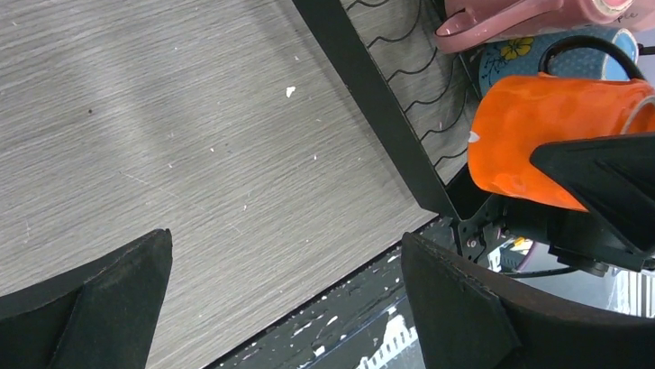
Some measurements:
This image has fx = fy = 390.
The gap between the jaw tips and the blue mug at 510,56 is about 32.9 centimetres.
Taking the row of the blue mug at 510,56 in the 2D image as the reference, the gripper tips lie below it.
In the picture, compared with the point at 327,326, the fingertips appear higher.
